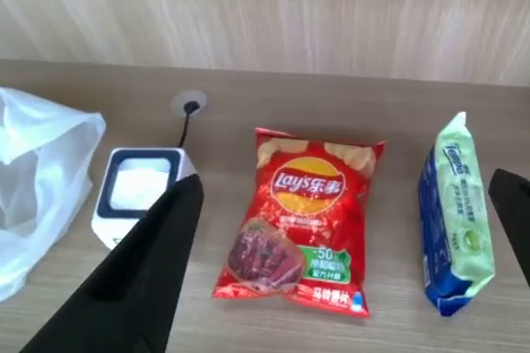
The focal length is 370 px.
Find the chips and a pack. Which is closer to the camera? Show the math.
Chips: pixel (301, 221), depth ~ 40.2 cm
Pack: pixel (460, 215), depth ~ 36.0 cm
Depths: 36.0 < 40.2
Closer to the camera: pack
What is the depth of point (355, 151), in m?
0.458
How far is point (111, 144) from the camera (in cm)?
55.5
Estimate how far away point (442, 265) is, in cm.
36.9
